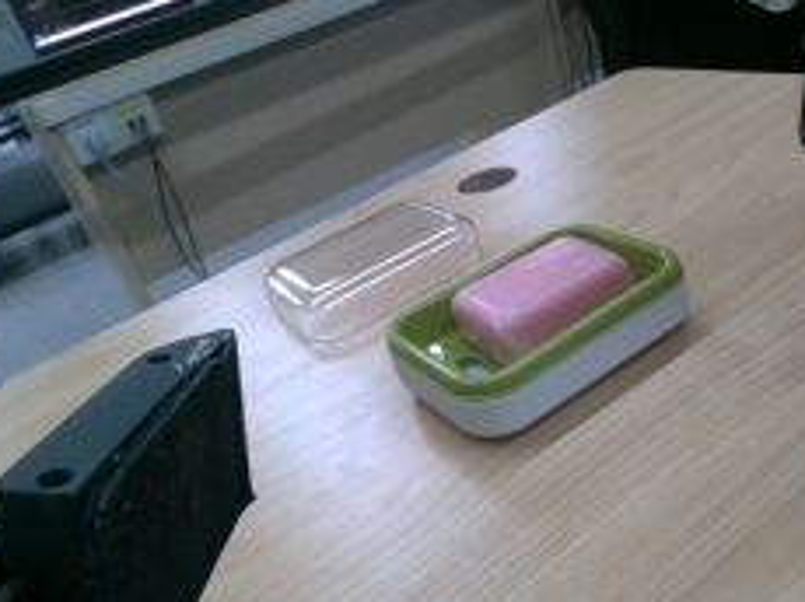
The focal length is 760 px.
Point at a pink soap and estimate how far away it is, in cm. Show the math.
Position in the image: (547, 288)
Edge pixels: (468, 335), (611, 253)
Span in pixels = √((611 − 468)² + (335 − 253)²) = 165 px
Real span ≈ 7.9 cm
Depth = focal length × real span ÷ span in pixels = 760 × 7.9 ÷ 165 = 36.4 cm
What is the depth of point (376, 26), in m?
1.563
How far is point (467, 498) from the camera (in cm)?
31.4
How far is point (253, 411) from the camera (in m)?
0.417
